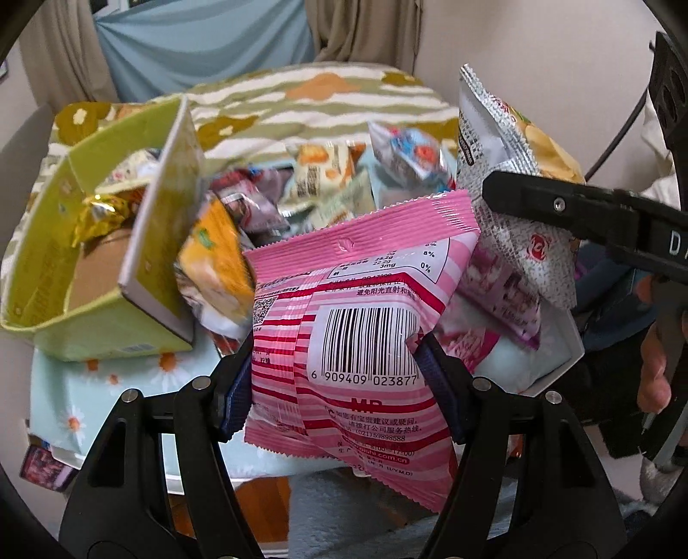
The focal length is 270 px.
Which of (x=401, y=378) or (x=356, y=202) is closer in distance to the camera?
(x=401, y=378)

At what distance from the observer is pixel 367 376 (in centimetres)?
8.1

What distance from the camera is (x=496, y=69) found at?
68.4 cm

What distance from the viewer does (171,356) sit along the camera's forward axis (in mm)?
228

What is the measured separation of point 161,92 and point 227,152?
3.678ft

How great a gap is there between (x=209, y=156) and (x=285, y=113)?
0.272 metres

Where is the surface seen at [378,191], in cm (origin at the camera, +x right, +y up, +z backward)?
(4.3, 9.3, -31.1)

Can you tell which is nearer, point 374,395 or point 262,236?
point 374,395

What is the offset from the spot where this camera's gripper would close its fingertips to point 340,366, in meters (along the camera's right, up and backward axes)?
(-0.001, 0.002, 0.046)

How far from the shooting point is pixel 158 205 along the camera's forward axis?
0.620ft

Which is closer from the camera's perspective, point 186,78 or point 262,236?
point 262,236

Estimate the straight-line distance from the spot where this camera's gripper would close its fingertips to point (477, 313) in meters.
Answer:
0.175

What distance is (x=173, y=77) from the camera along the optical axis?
3.172 ft

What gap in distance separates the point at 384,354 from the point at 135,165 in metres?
0.357

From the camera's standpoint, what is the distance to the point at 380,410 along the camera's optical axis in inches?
3.12

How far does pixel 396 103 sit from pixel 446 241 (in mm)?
867

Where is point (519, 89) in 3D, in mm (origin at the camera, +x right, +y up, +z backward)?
(631, 638, -631)

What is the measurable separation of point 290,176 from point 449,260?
26.0 centimetres

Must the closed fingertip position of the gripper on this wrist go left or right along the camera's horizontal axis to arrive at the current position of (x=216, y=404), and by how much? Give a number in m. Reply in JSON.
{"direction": "left", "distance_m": 0.041}

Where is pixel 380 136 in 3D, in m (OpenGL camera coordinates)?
(0.048, 0.166, -0.306)

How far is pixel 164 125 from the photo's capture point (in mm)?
292

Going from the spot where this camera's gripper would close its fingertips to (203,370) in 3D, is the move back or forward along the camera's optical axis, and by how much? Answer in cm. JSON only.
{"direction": "forward", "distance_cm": 9.1}

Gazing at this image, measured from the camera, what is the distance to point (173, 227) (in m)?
0.224

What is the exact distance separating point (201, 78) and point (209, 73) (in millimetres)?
53

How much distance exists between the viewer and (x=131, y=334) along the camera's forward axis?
0.163 meters

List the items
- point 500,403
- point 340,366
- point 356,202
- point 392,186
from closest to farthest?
point 500,403
point 340,366
point 356,202
point 392,186

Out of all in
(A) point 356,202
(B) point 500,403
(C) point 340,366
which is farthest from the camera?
(A) point 356,202
